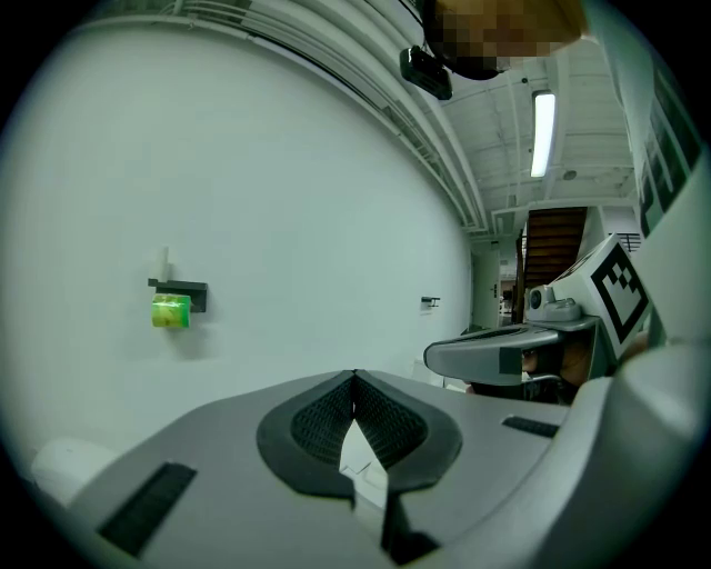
camera range to the point at 410,160: 57.8 inches
range the point at 224,313 to the point at 410,160: 78.4 inches
more distant of the point at 501,356 / the point at 418,248: the point at 418,248
